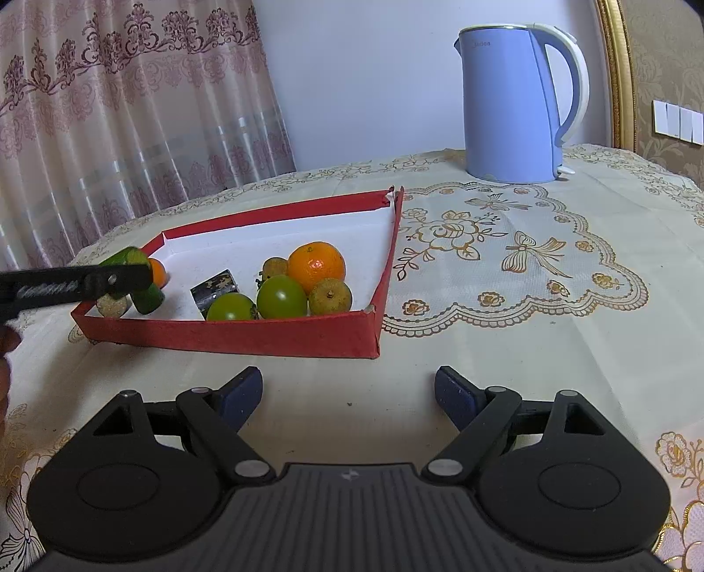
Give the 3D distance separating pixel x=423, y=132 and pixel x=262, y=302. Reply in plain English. About 1031mm.
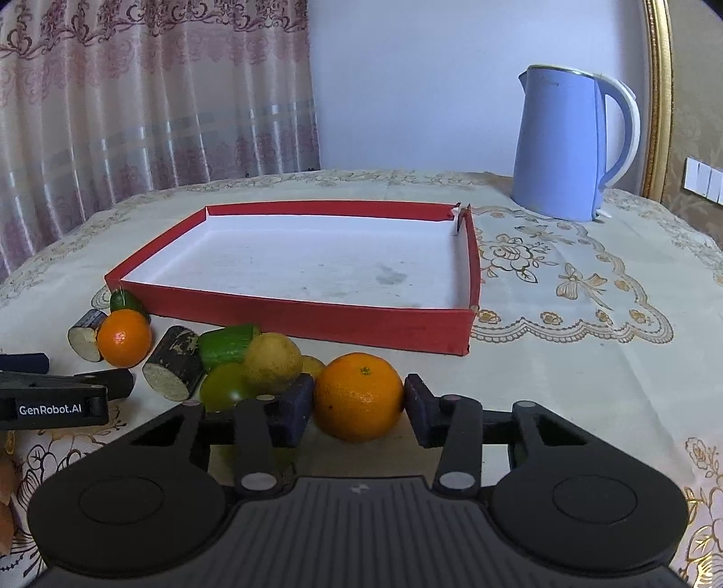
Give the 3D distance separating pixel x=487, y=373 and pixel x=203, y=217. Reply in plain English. About 370mm.
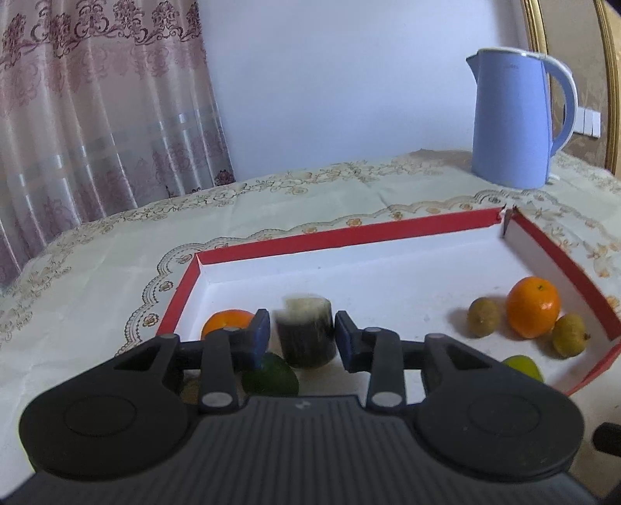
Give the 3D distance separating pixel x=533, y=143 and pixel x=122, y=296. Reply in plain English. About 608mm.
